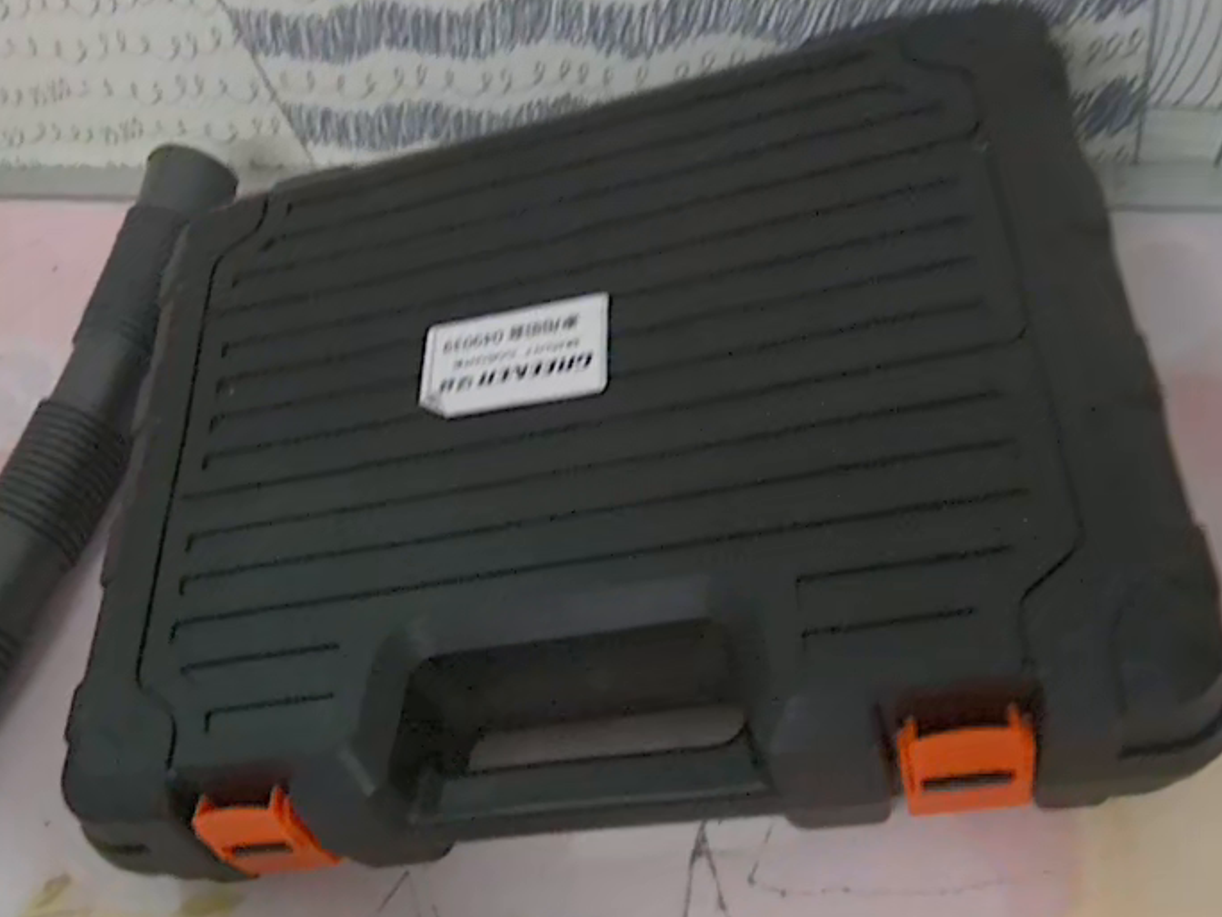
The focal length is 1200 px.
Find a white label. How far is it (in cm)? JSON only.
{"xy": [527, 356], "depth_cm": 43.1}
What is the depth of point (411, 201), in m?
0.491
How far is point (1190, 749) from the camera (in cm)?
32.5
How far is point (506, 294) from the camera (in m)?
0.451
